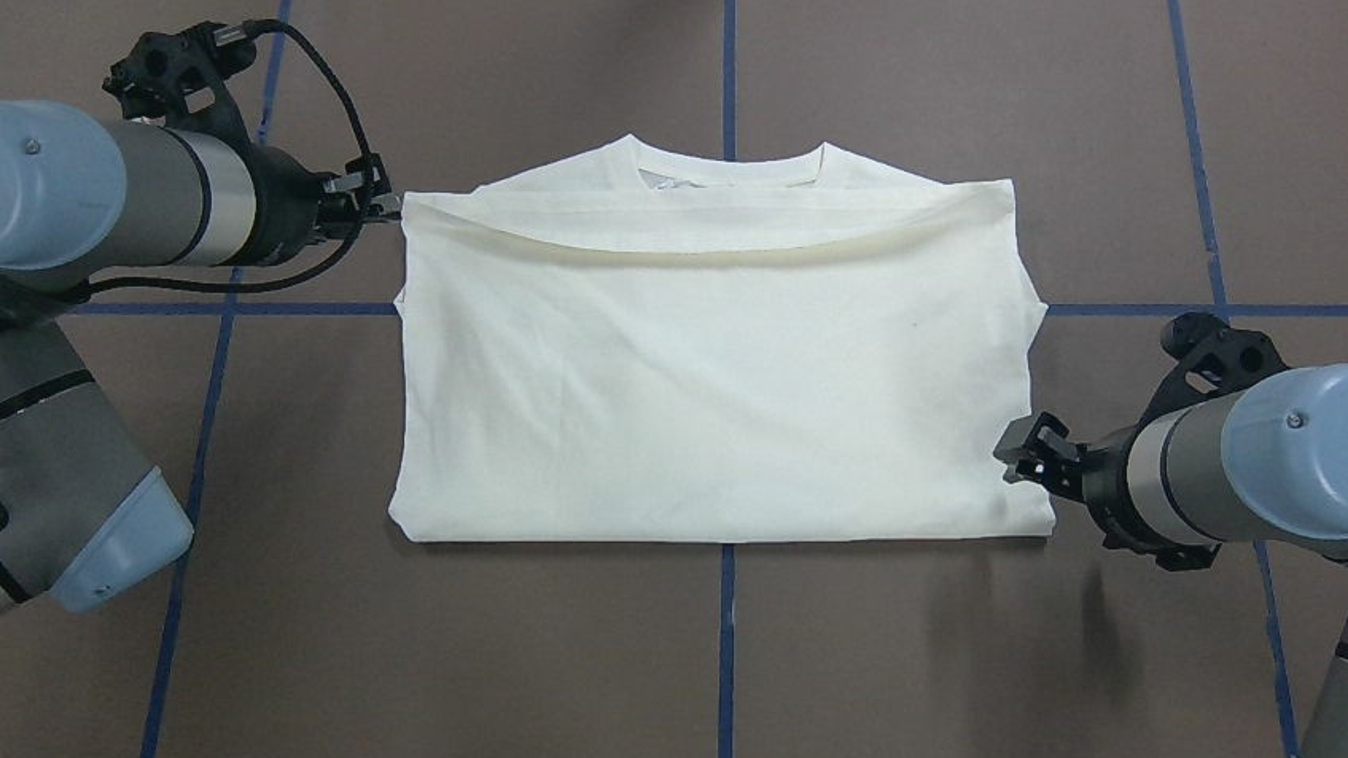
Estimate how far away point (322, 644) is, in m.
0.80
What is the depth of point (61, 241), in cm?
51.6
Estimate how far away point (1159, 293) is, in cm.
90.8
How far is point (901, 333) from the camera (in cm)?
88.6
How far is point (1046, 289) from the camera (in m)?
0.90
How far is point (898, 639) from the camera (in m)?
0.81
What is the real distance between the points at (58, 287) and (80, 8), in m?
0.59
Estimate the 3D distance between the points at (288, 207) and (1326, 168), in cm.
82.4
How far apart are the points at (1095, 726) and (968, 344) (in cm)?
29.7
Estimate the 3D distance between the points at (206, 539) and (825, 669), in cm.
46.6
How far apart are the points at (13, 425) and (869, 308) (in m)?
0.58
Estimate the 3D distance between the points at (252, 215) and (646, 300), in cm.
33.0
